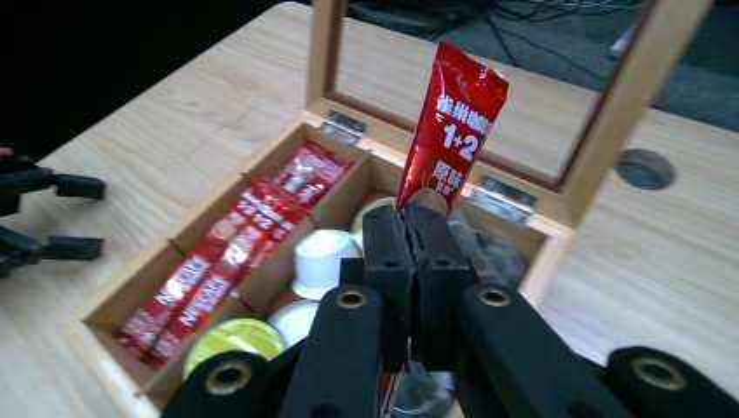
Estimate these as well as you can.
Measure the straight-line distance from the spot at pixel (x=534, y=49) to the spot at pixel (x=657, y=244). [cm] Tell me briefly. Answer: Straight line: 141.6 cm.
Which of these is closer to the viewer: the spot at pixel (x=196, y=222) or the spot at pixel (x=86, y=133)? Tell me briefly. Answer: Pretty sure it's the spot at pixel (x=196, y=222).
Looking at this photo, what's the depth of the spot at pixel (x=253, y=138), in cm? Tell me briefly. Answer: Looks like 41.8 cm.
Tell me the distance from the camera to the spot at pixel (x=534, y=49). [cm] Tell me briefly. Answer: Maybe 147.8 cm.
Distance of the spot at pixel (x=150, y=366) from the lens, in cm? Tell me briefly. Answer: 23.4 cm.
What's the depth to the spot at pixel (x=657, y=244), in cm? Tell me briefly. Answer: Roughly 29.5 cm from the viewpoint.
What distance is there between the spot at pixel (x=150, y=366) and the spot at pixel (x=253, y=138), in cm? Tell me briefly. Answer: roughly 25.5 cm
